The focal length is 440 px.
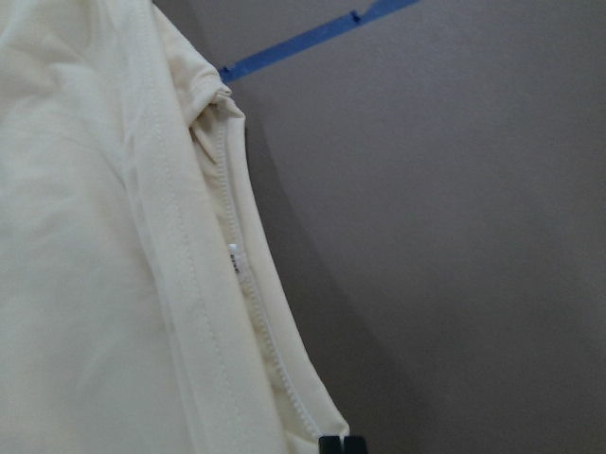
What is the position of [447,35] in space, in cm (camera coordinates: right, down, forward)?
(7.4, -9.8, 22.4)

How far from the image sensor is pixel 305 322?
8.27 inches

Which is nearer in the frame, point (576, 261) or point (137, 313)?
point (576, 261)

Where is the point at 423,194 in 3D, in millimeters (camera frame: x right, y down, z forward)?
(58, -15, 211)

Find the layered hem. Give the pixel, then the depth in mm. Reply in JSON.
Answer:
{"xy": [284, 397], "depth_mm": 181}

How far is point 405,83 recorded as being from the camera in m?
0.22

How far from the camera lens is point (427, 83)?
0.727 feet

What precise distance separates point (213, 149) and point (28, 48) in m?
0.14

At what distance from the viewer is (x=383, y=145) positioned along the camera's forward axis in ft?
0.72

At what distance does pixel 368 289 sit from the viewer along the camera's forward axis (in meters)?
0.21

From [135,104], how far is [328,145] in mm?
101

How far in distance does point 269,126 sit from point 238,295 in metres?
0.10

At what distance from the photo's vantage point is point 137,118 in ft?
0.72

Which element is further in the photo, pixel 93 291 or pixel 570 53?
pixel 93 291

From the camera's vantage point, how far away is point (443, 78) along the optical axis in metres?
0.22

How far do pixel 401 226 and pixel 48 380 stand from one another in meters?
0.20

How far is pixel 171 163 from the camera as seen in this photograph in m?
0.20
